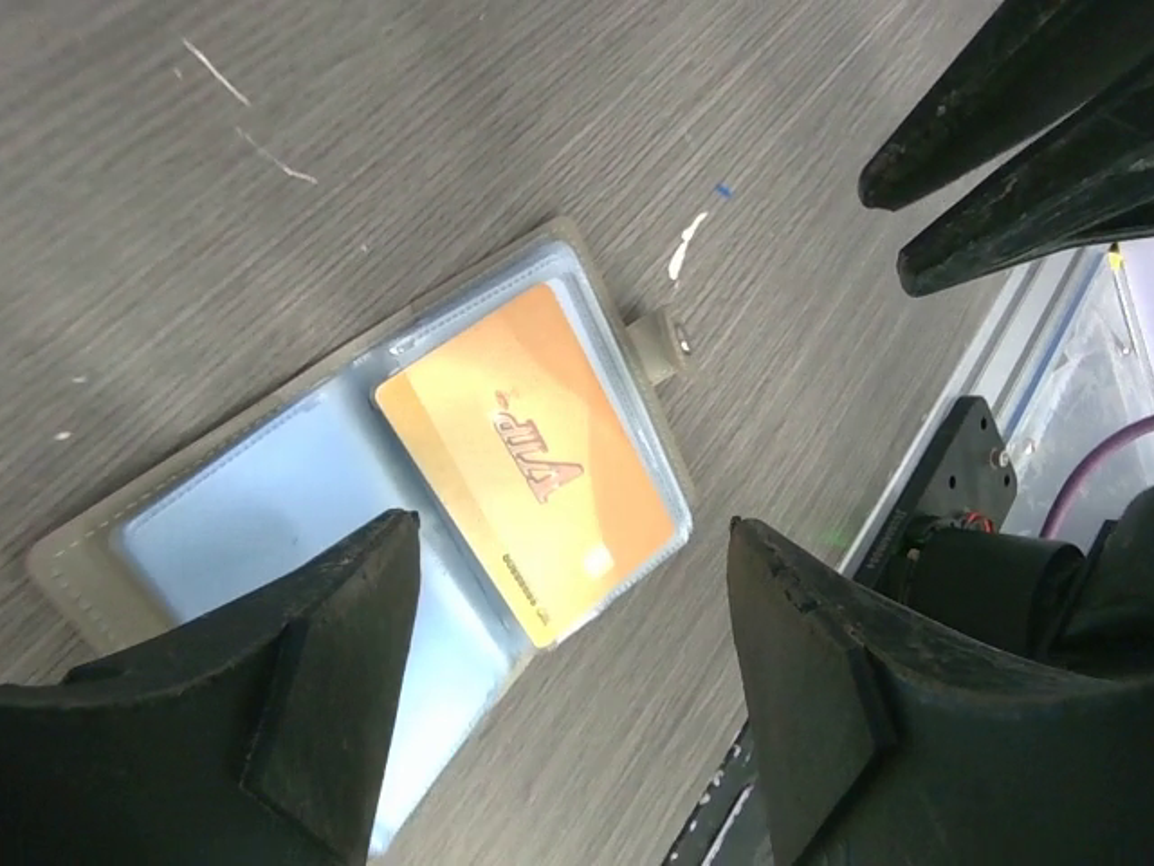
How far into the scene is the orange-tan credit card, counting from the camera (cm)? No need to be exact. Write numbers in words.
Twenty centimetres
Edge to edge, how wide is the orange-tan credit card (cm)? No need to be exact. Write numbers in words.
Five centimetres
